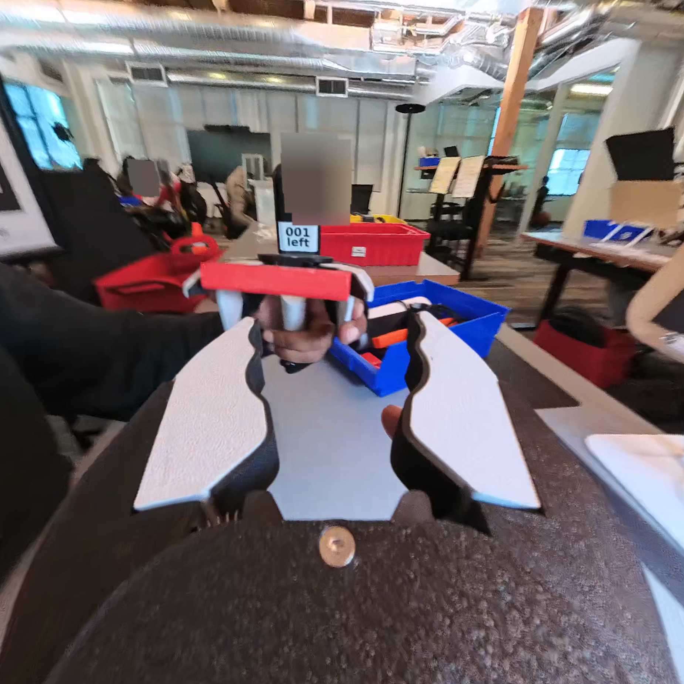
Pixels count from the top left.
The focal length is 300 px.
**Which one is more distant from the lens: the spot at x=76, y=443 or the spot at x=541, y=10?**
the spot at x=541, y=10

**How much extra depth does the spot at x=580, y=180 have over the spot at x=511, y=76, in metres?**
about 0.61 metres

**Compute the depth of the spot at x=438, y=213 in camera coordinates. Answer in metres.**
about 3.73 metres

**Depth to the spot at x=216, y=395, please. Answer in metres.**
about 0.08 metres

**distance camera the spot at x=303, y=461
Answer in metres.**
about 0.36 metres

